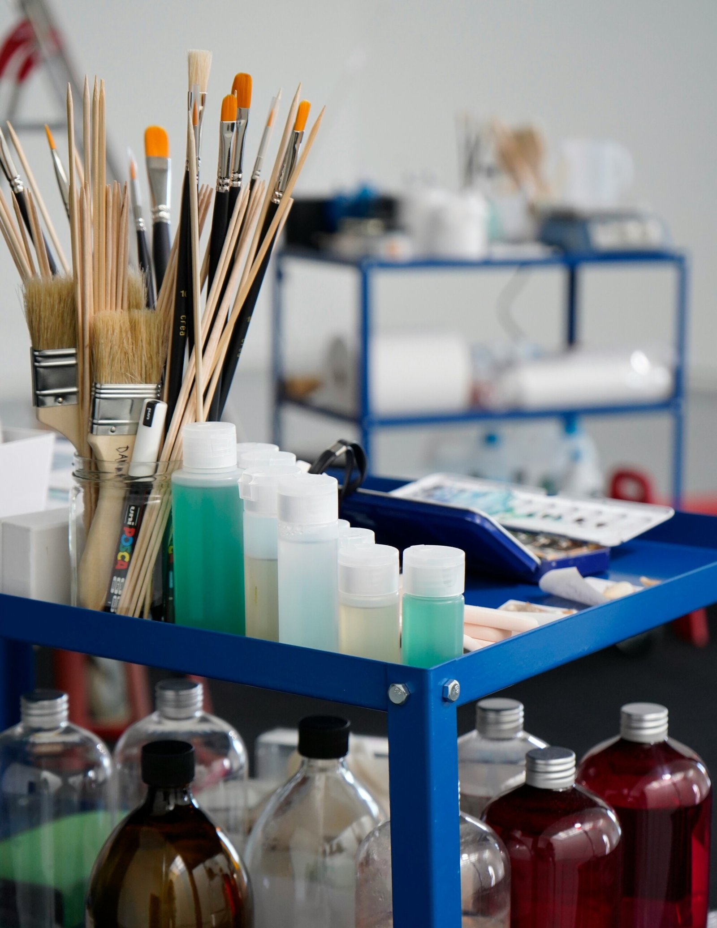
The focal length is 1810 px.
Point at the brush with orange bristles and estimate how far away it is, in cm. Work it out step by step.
Position in the image: (159, 196)
Opposite edges: (157, 125), (161, 288)
Apparent size = sqrt((161 - 157)^2 + (288 - 125)^2) = 163 px
Physical size ≈ 11.5 cm
Depth = focal length * physical size / apparent size = 1810 * 11.5 / 163 = 127.7 cm
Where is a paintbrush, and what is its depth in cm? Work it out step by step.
Position in the image: (183, 247)
Opposite edges: (169, 420), (200, 52)
Apparent size = sqrt((200 - 169)^2 + (420 - 52)^2) = 369 px
Physical size ≈ 24.9 cm
Depth = focal length * physical size / apparent size = 1810 * 24.9 / 369 = 122.1 cm
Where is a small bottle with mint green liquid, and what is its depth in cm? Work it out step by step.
Position in the image: (209, 530)
Opposite edges: (205, 422), (213, 630)
Apparent size = sqrt((213 - 205)^2 + (630 - 422)^2) = 208 px
Physical size ≈ 13.8 cm
Depth = focal length * physical size / apparent size = 1810 * 13.8 / 208 = 120.1 cm
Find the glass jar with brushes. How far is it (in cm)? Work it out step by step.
Position in the image: (122, 536)
Opposite edges: (120, 461), (122, 613)
Apparent size = sqrt((122 - 120)^2 + (613 - 461)^2) = 152 px
Physical size ≈ 10.3 cm
Depth = focal length * physical size / apparent size = 1810 * 10.3 / 152 = 122.7 cm
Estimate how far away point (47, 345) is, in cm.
123.6
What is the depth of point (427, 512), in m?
1.308
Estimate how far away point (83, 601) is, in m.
1.238
